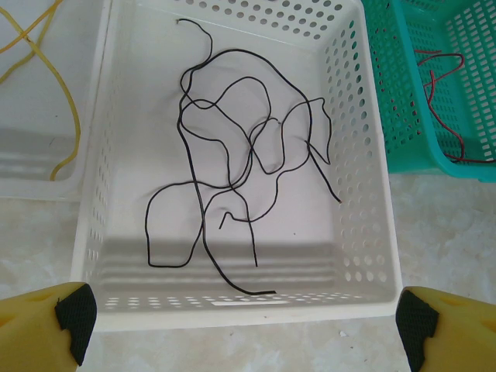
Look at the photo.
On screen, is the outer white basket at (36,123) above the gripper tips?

yes

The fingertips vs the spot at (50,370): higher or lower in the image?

higher

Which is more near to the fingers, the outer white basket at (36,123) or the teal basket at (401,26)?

the outer white basket

